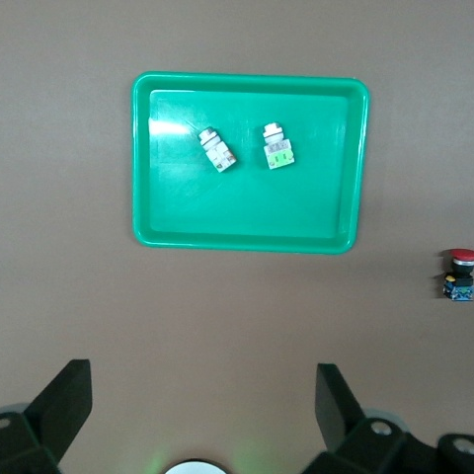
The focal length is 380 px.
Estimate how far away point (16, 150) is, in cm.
58.1
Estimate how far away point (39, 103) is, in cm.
56.6
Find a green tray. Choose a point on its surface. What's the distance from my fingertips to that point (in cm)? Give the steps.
Where the fingertips would meet: at (204, 386), depth ≈ 16.4 cm
Green tray: at (298, 206), depth ≈ 59.5 cm
Forward = object depth - fingertip depth = 59.5 - 16.4 = 43.1 cm
Right of the fingertips ≈ 12.0 cm
Down from the fingertips ≈ -11.6 cm
Straight-line distance = sqrt(forward^2 + right^2 + down^2) = sqrt(43.1^2 + 12.0^2 + (-11.6)^2) = 46.2 cm
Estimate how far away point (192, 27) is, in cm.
54.3
